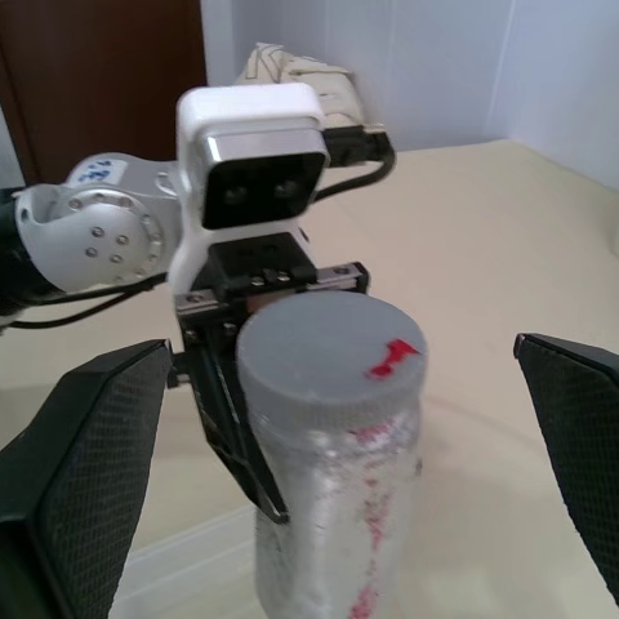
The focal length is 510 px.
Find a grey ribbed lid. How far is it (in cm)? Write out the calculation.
Location: (312, 351)
Opposite edges: (237, 360), (426, 360)
Size in pixels = 426 - 237 = 189 px
Real size: about 4.6 cm
Depth = focal length * real size / size in pixels = 510 * 4.6 / 189 = 12.4 cm
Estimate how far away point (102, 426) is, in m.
0.070
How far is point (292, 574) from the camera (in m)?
0.146
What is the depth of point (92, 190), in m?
0.245
